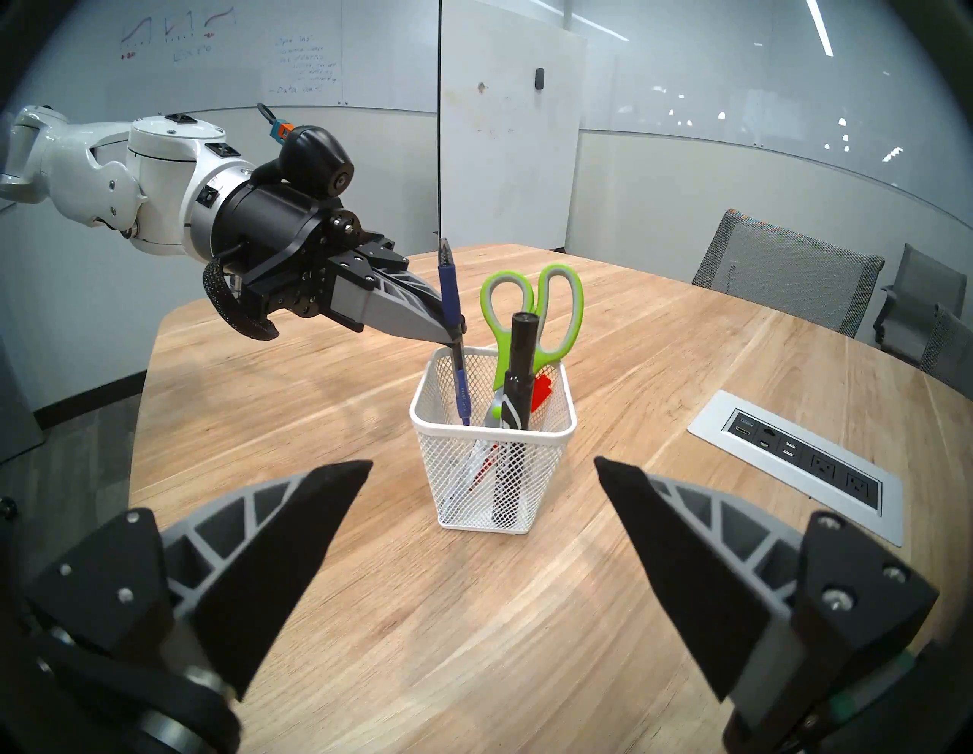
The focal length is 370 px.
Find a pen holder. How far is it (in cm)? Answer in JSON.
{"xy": [488, 475], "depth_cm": 22.4}
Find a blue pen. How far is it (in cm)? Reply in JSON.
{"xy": [447, 271], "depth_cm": 21.9}
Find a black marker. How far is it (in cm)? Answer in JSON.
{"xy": [518, 380], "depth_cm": 21.1}
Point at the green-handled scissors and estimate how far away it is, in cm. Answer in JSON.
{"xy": [555, 271], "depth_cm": 26.7}
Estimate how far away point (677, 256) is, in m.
2.43
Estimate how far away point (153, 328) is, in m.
1.52
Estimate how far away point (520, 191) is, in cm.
240.2
